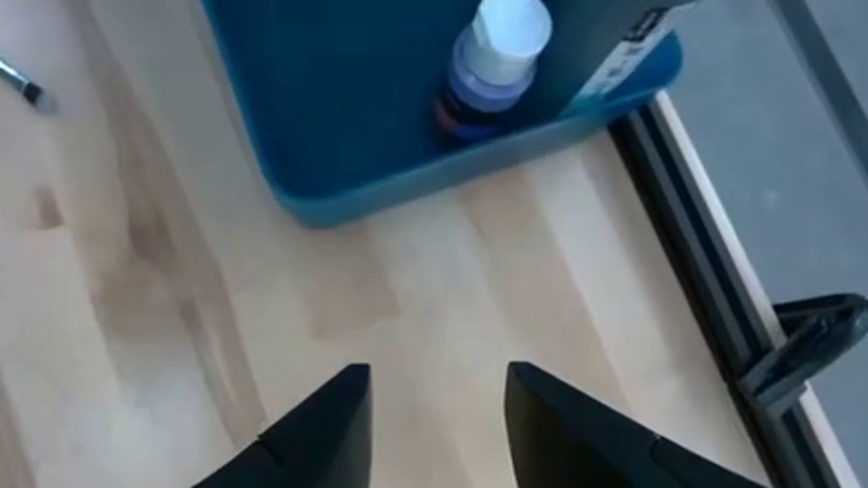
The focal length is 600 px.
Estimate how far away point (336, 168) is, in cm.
29.8
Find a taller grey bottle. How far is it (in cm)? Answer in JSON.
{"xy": [616, 4], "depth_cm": 20.0}
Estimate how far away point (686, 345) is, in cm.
30.2
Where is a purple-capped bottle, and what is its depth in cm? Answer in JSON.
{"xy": [502, 41], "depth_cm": 20.8}
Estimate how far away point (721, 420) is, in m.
0.296
